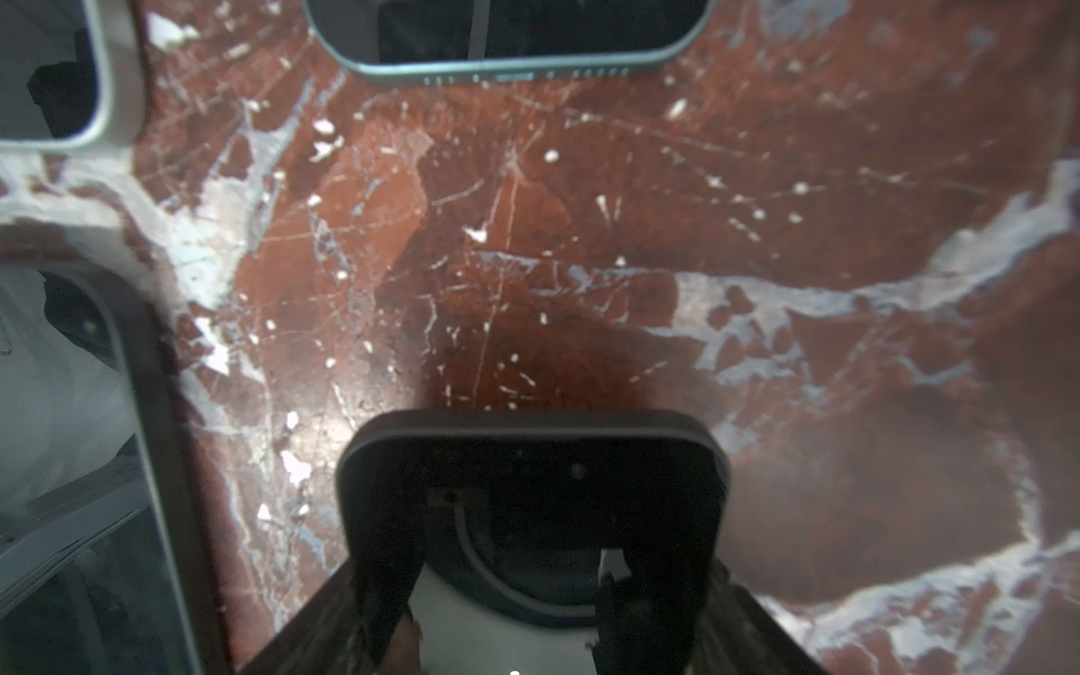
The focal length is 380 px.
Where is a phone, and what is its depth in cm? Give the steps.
Position in the image: (436, 43)
Edges: (323, 42), (689, 42)
Apparent size = 689 - 323 = 366 px
Real size ≈ 6.3 cm
Distance from the camera = focal length × real size / apparent size = 380 × 6.3 / 366 = 6.5 cm
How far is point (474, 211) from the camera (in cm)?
7.9
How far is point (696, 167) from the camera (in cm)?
7.7
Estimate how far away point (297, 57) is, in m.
0.07
